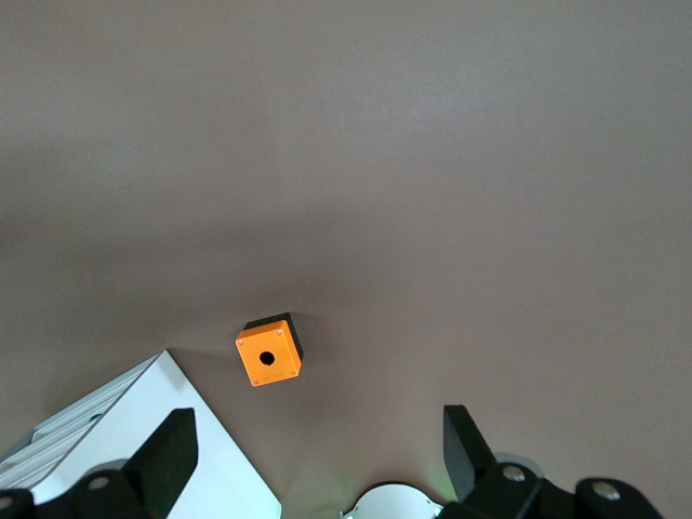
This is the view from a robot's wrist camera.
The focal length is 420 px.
How far should the jaws open to grab the orange box? (in mm) A rough figure will do. Format: JSON
Answer:
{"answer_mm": 86}
